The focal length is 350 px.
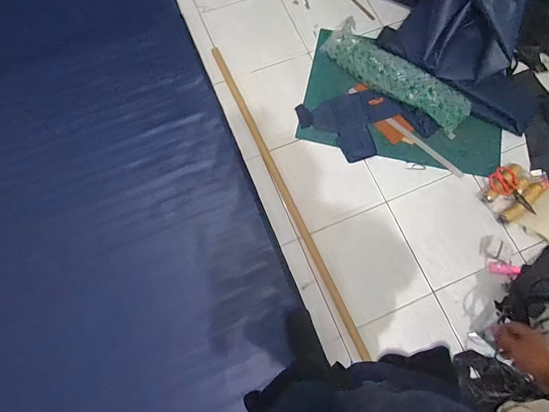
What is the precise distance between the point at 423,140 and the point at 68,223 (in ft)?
5.190

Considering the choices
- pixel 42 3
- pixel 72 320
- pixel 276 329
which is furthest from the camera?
pixel 42 3

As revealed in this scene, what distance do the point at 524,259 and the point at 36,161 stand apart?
217.8cm

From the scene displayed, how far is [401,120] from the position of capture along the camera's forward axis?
5.054 ft

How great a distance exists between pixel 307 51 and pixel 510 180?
1.062m

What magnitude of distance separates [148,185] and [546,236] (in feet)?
5.509

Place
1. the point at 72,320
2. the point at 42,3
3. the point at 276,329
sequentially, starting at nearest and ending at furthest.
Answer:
the point at 276,329 < the point at 72,320 < the point at 42,3

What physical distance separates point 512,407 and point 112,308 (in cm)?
157.2

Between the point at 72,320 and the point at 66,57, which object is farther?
the point at 66,57

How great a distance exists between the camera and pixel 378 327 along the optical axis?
132.1 centimetres

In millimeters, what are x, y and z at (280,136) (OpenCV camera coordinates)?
(30, -302, 1527)

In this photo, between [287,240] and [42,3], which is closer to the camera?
[287,240]

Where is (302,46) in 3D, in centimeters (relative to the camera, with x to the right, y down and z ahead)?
(13.9, -75.5, 166.8)

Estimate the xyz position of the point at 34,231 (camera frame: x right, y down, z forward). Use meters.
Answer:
(-1.009, 0.110, 1.564)

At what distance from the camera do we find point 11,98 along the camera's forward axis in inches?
72.51

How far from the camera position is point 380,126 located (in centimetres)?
155.4

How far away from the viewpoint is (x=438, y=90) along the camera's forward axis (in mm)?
1462

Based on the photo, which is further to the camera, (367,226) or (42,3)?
(42,3)

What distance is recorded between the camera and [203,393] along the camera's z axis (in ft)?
4.447

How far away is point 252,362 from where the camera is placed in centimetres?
132.1

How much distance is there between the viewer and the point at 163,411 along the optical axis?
1.423m

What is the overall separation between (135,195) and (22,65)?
94.4 centimetres

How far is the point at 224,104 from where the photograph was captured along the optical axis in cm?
158.0
